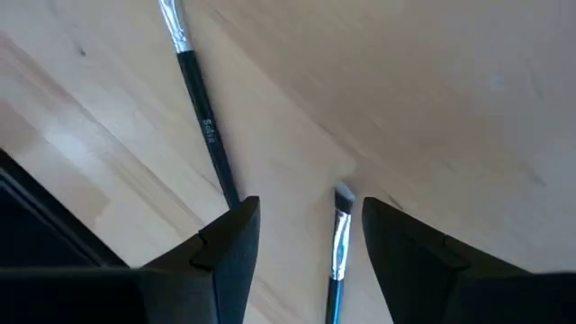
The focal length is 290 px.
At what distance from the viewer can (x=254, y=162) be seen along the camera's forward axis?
14.8 centimetres

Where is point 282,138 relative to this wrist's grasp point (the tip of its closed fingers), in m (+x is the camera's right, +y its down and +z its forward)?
(-0.013, -0.029, 0.028)

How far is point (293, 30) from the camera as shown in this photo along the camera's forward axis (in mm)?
118

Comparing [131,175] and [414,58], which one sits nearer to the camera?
[414,58]

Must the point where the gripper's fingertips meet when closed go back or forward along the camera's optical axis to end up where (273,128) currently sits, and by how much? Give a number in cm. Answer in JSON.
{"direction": "forward", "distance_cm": 2.8}

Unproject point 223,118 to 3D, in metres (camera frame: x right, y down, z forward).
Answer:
(-0.031, -0.020, 0.143)

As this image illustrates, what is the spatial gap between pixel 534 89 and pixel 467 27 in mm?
31

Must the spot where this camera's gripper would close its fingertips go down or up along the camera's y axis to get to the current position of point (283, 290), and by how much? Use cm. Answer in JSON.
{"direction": "down", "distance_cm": 6.0}

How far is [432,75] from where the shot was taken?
0.108m

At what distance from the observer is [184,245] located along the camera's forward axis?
6.9cm

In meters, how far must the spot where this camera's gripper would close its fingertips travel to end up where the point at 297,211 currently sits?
0.043

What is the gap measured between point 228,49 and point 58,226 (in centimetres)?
20.1

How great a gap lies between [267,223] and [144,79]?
0.099 metres

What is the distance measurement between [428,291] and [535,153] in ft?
0.260

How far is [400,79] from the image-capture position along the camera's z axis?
4.40 inches

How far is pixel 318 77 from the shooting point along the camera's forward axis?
0.122 metres

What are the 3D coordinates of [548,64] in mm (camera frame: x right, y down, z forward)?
(87, -31, 96)

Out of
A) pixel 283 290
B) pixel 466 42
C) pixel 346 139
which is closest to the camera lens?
pixel 466 42

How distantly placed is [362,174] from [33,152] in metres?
0.225

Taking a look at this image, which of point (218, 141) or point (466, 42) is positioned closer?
point (466, 42)

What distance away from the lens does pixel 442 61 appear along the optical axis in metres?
0.105

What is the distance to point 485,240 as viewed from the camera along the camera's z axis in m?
0.125

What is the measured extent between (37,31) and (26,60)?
2.3 centimetres

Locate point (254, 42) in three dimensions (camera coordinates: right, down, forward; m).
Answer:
(-0.014, -0.050, 0.125)

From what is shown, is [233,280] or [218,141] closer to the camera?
[233,280]

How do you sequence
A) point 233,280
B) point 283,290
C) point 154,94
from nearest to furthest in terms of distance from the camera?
point 233,280, point 154,94, point 283,290

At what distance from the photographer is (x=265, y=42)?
123mm
